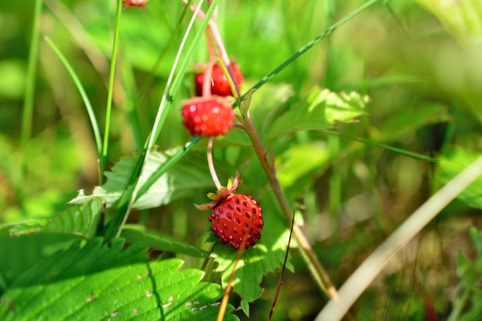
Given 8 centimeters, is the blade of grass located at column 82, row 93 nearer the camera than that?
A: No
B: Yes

A

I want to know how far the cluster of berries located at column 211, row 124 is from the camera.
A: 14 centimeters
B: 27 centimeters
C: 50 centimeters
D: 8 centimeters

A

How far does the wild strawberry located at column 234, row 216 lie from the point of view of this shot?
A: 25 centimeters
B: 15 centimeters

B

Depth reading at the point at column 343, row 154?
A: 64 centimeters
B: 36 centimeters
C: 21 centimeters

C

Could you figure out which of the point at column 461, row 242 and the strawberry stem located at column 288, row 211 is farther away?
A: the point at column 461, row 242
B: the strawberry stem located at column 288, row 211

A

